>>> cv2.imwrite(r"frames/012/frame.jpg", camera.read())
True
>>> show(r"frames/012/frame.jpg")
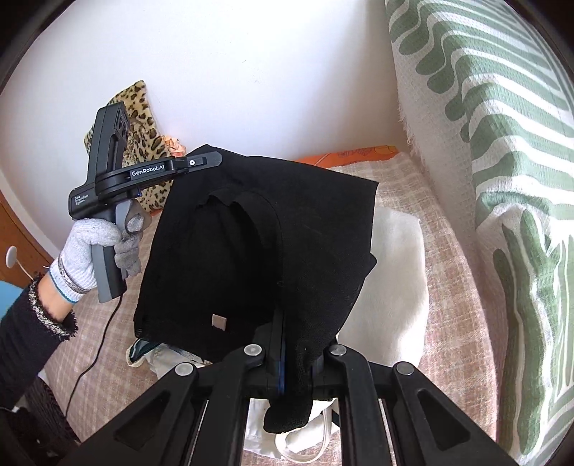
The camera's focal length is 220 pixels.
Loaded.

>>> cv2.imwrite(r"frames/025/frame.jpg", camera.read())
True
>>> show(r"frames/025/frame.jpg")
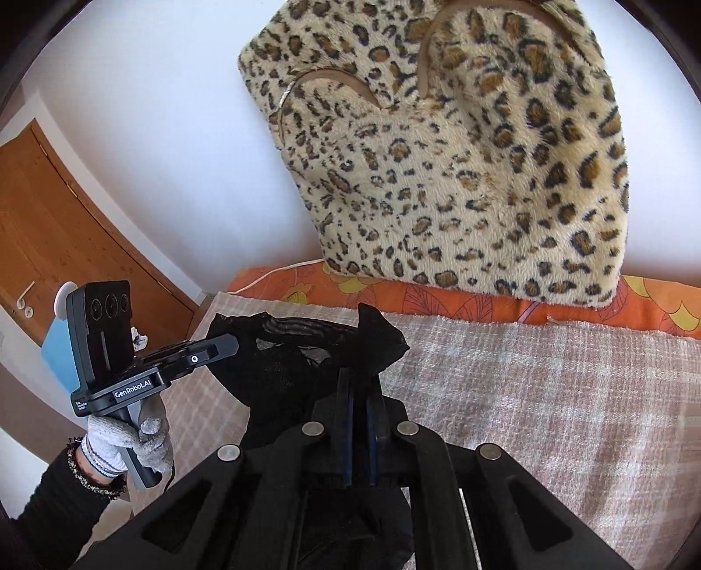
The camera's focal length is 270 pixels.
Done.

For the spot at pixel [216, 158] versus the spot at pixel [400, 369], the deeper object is the spot at pixel [216, 158].
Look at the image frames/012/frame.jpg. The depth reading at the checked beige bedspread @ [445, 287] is 0.173 m.
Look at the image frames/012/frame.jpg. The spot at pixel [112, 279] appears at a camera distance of 0.180 m.
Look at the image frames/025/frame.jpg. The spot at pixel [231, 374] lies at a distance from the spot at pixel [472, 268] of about 0.234 m.
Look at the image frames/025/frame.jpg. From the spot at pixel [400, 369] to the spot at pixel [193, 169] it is 0.610 m.
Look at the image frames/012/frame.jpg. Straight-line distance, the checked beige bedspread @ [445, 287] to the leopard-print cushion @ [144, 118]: 0.619 m.
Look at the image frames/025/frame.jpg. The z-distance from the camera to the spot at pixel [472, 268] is 0.232 m.
